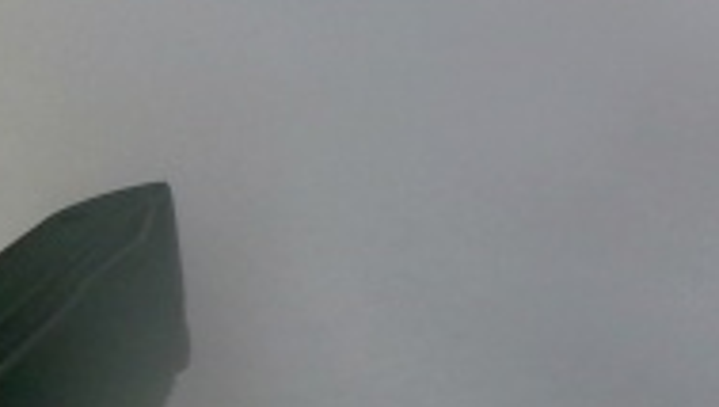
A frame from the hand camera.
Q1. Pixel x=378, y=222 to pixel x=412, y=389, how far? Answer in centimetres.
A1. 5.5 centimetres.

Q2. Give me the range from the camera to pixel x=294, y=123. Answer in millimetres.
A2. 260 millimetres.

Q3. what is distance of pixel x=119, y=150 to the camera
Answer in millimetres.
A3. 257 millimetres.

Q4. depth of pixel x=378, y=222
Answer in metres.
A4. 0.222 metres.

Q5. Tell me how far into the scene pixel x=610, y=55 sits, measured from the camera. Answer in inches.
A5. 10.9 inches.

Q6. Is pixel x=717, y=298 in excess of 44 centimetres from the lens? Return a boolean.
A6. False

